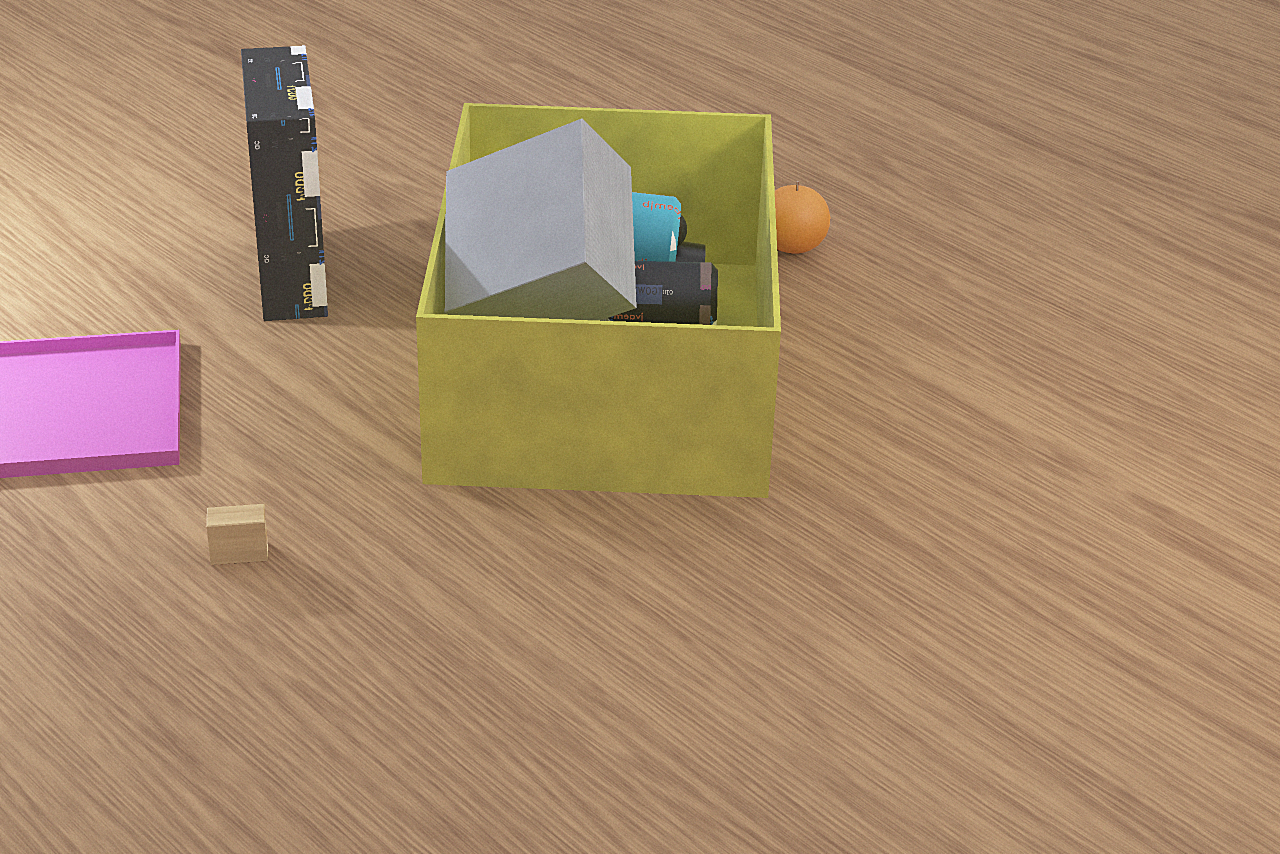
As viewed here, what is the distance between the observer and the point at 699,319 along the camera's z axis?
1868 millimetres

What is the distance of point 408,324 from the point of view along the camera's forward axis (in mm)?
2054

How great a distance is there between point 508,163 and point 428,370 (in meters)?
0.208

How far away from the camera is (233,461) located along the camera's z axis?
1860 millimetres

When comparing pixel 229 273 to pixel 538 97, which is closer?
pixel 229 273

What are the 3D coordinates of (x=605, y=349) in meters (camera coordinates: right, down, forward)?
(-0.029, -0.064, 1.756)

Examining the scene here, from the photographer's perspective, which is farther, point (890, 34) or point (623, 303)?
point (890, 34)

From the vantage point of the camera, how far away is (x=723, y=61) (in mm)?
2569

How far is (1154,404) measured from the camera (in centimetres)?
197.4

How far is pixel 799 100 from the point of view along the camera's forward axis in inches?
97.88

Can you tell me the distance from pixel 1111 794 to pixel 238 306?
3.228 ft

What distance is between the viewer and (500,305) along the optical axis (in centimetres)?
180.8

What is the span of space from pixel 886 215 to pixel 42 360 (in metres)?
0.883

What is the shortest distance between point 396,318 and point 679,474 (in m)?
0.389

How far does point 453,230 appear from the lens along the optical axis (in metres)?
1.850

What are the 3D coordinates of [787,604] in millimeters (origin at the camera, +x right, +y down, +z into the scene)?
(119, 144, 1718)

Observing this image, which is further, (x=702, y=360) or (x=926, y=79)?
(x=926, y=79)
